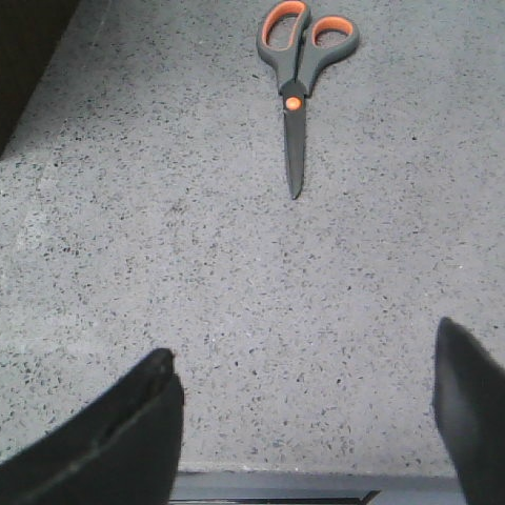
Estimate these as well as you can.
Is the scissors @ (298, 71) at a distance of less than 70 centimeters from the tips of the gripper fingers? yes
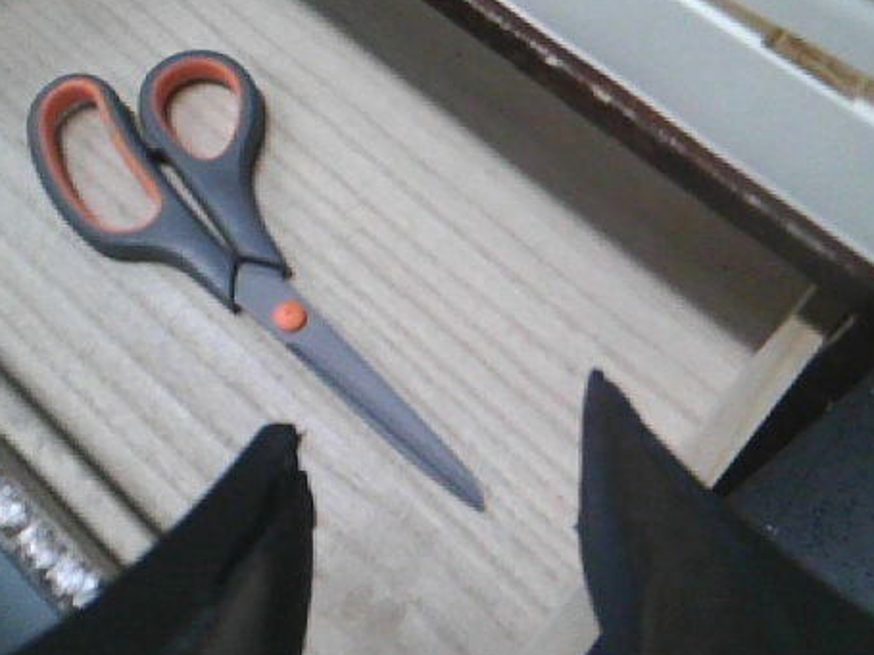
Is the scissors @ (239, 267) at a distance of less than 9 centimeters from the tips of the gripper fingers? no
